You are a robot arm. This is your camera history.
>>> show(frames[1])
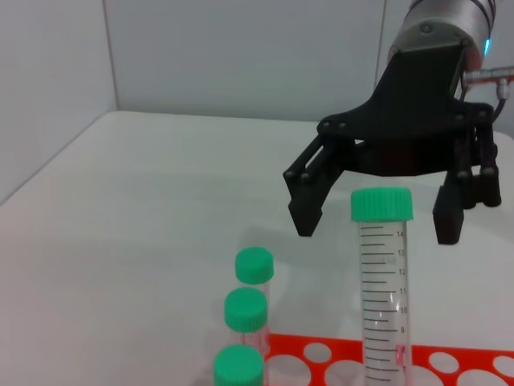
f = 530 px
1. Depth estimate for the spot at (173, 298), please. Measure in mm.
Roughly 428 mm.
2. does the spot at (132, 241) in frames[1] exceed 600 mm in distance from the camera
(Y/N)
N.
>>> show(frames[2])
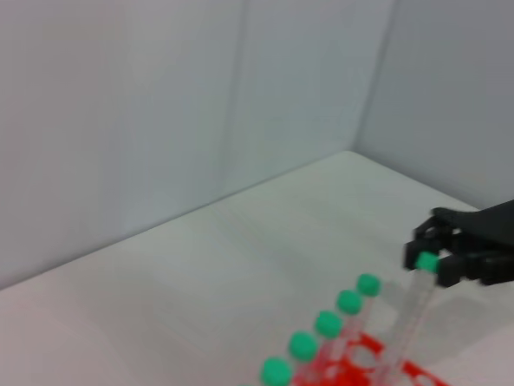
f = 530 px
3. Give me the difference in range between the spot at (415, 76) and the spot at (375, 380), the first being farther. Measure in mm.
Roughly 461 mm.
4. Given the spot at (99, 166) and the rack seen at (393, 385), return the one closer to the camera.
The rack seen at (393, 385).
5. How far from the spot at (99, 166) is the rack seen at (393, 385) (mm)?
Roughly 357 mm.
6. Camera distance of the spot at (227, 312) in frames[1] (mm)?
Roughly 245 mm.
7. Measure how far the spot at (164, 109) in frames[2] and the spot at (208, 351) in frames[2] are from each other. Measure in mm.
Roughly 265 mm.
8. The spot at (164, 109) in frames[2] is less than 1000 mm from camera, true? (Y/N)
Y.
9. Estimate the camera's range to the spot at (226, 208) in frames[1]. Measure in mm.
Roughly 554 mm.
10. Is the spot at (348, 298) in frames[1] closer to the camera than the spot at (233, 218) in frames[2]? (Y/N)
Y.
